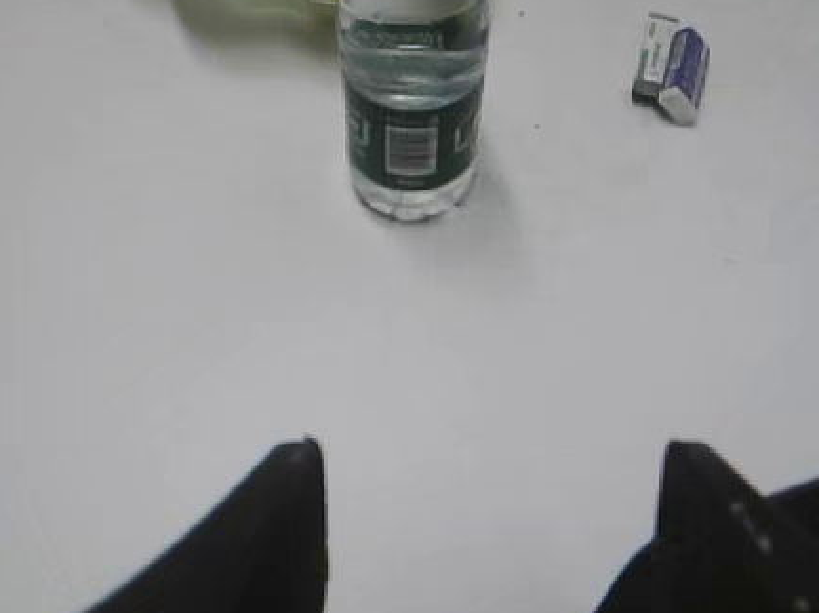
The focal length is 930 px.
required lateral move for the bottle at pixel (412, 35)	left
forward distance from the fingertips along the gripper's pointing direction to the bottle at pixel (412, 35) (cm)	23.7
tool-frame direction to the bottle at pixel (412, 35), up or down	up
